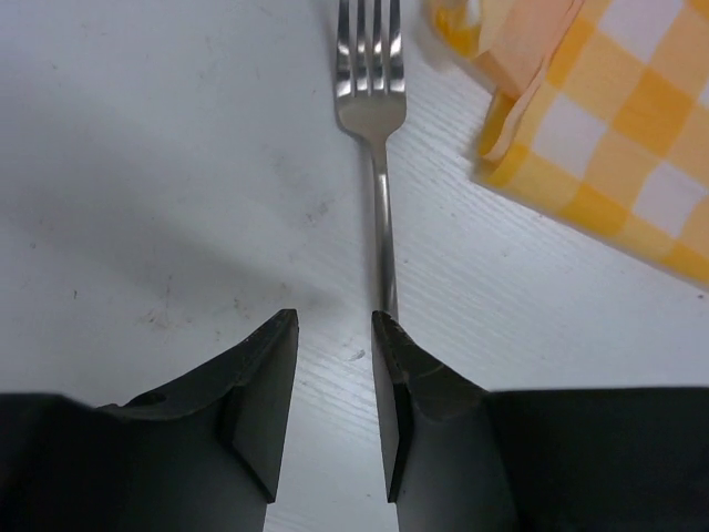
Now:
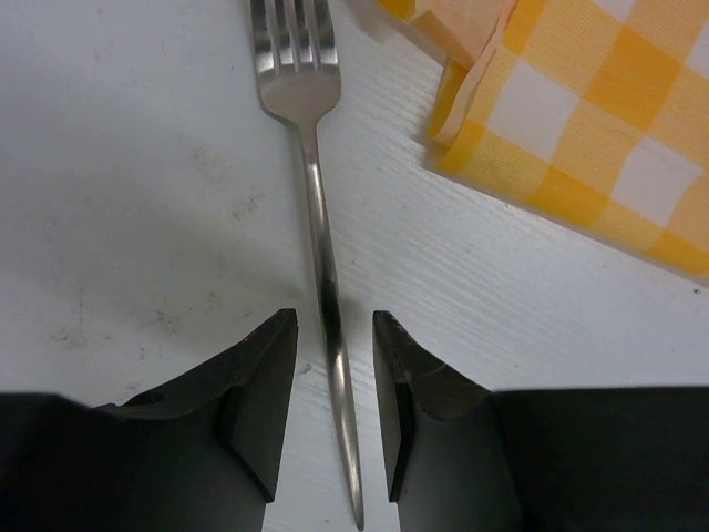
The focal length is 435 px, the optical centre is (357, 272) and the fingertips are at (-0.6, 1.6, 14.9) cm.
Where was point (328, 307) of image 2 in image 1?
[386, 299]
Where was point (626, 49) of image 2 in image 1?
[648, 87]
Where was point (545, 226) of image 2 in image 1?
[572, 235]
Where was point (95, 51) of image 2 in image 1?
[200, 72]
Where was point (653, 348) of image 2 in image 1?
[661, 347]
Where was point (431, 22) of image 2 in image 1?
[487, 60]
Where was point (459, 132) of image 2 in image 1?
[506, 152]
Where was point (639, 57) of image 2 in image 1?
[659, 94]
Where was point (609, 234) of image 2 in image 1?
[628, 244]
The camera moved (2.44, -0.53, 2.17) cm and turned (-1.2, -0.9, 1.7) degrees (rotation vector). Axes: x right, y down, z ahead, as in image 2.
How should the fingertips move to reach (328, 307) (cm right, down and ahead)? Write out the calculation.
Same point in image 1: (386, 299)
Lens distortion: small
Corrected for the turn = (386, 299) rotated by (1.2, 0.9, -1.7) degrees = (393, 289)
Disparity in x = 393 - 328 = 65 px
Pixels from centre = 393 - 357 = 36 px
Depth = (focal length × move right - pixels from centre × move ahead) / disparity = (435 × 2.44 - 36 × 2.17) / 65 = (1061.4 - 78.12) / 65 = 983.28 / 65 = 15.1 cm
Right of the camera = (x - centre x) × depth / focal length = (328 - 357) × 15.1 / 435 = -1.0 cm
Down from the camera = (y - centre y) × depth / focal length = (307 - 272) × 15.1 / 435 = 1.2 cm
From the fingertips = (right, down, depth) - fingertips = (-1.0, 1.2, 15.1) - (-0.6, 1.6, 14.9) = (-0.4, -0.4, 0.2) cm
Would closing now pinch that exact spot? yes
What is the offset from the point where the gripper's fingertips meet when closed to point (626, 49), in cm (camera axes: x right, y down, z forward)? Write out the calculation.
Same point in image 1: (648, 87)
Lens distortion: small
Corrected for the turn = (648, 87) rotated by (1.2, 0.9, -1.7) degrees = (655, 65)
Disparity in x = 655 - 626 = 29 px
Pixels from centre = 655 - 357 = 298 px
Depth = (focal length × move right - pixels from centre × move ahead) / disparity = (435 × 2.44 - 298 × 2.17) / 29 = (1061.4 - 646.66) / 29 = 414.74 / 29 = 14.3 cm
Right of the camera ≈ 9.0 cm
Down from the camera ≈ -7.5 cm
From the fingertips = (right, down, depth) - fingertips = (9.0, -7.5, 14.3) - (-0.6, 1.6, 14.9) = (9.6, -9.1, -0.6) cm
Would closing now pinch that exact spot? no
